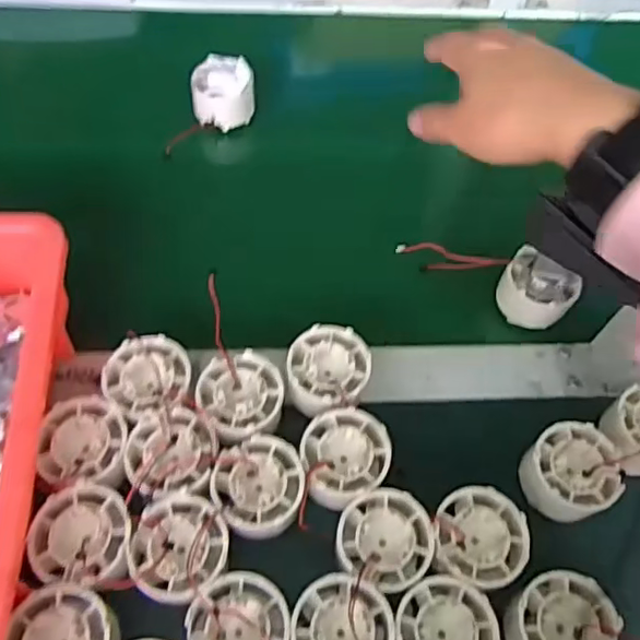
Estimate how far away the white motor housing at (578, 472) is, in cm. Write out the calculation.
Endpoints: (518, 476), (622, 476)
Actual size ≈ 6.3 cm
Size in pixels = 622 - 518 = 104 px
Focal length ≈ 630 px
Depth = focal length × actual size / size in pixels = 630 × 6.3 / 104 = 38.2 cm
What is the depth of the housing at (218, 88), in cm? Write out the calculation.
Endpoints: (223, 55), (223, 133)
Actual size ≈ 6.8 cm
Size in pixels = 133 - 55 = 78 px
Depth = focal length × actual size / size in pixels = 630 × 6.8 / 78 = 54.9 cm
